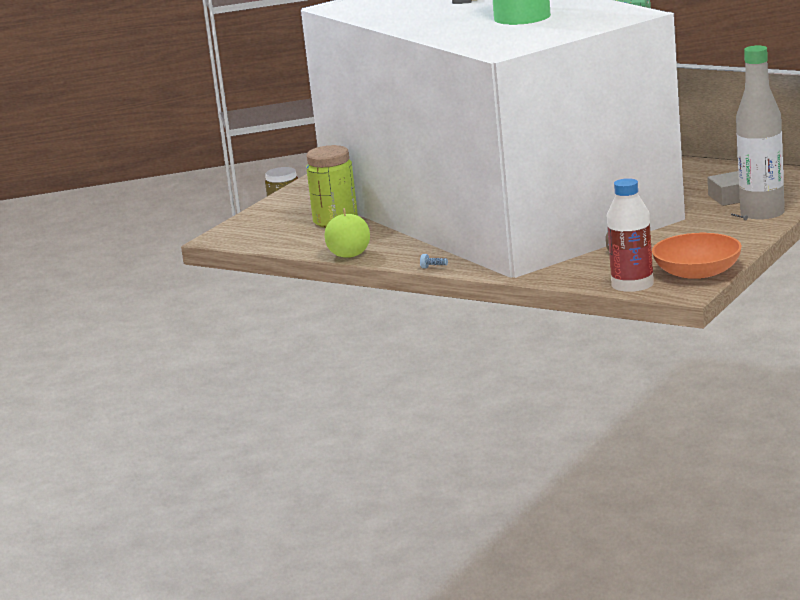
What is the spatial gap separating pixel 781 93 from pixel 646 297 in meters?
0.468

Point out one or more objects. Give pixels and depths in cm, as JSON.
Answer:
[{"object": "jar", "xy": [330, 183], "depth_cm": 298.9}, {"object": "bowl", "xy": [696, 254], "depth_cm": 275.2}]

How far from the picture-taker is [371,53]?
290.1 centimetres

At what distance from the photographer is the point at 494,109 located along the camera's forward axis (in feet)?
8.807

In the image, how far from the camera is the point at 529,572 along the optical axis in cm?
333.5

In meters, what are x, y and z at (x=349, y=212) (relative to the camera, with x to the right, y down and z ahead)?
(-0.072, -0.125, 3.014)

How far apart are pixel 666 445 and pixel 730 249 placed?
1030 millimetres

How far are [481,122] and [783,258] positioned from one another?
1906 millimetres

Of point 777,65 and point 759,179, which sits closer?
point 759,179

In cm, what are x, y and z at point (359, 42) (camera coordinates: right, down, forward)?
(-5.6, -35.6, 292.0)

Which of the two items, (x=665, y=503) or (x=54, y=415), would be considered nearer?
(x=665, y=503)

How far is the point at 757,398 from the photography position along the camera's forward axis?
3.848 metres

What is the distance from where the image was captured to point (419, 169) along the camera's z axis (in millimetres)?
2882

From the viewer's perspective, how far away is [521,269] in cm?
276.6

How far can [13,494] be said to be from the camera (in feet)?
12.441

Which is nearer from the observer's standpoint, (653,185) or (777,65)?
(653,185)

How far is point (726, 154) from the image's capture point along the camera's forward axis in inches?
122.70

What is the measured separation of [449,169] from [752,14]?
118.74 inches
